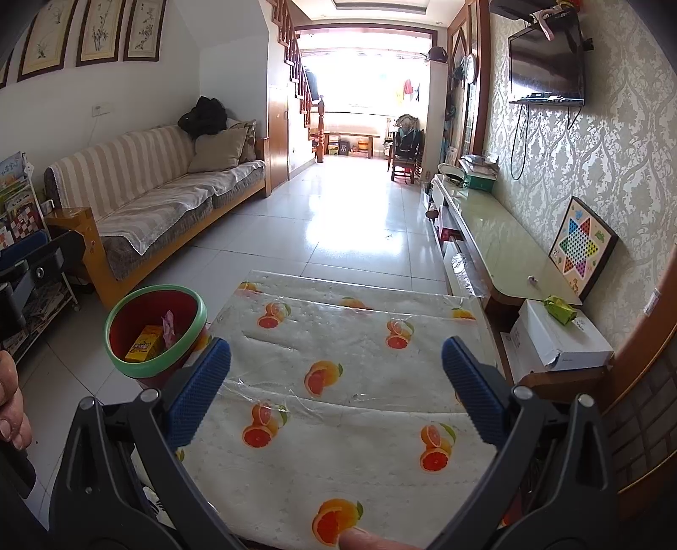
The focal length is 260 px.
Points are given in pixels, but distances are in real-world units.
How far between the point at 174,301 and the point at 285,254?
106.2 centimetres

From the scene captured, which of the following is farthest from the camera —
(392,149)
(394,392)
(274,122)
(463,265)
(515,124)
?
(392,149)

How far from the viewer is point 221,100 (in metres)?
2.04

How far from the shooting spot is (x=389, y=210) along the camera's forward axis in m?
2.25

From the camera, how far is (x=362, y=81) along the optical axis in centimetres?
339.2

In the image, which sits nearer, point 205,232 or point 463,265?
point 463,265

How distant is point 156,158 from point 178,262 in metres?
0.87

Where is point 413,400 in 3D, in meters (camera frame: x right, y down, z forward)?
(0.118, 0.208, 0.350)

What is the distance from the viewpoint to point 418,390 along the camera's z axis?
0.37 meters

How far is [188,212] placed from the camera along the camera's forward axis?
1.31 meters

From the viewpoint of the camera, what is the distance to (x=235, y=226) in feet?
6.17

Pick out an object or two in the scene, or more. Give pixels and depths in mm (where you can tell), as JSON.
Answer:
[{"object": "white box", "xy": [559, 339]}, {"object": "green packet", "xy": [561, 309]}, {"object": "book rack", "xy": [23, 233]}, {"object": "table", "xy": [360, 334], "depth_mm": 469}, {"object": "low glass-topped TV stand", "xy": [508, 241]}]

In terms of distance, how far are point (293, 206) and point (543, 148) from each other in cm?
196.4

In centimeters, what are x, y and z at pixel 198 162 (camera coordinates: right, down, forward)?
(-117.2, -87.5, 186.7)

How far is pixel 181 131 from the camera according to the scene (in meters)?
1.71

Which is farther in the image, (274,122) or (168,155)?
(274,122)

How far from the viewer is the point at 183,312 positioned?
523mm

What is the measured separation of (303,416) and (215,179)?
1.76 metres
